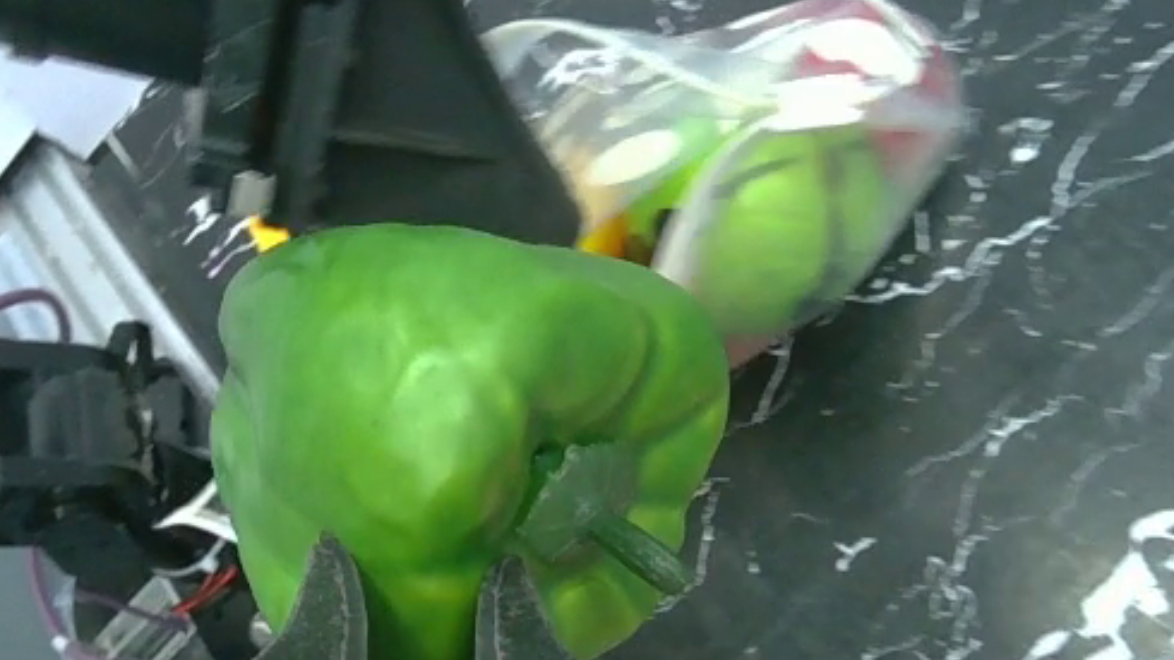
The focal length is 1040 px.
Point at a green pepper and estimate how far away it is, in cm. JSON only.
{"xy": [474, 399], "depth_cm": 12.4}
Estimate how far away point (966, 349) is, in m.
0.38
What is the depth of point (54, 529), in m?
0.41
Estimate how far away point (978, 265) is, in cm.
38.5
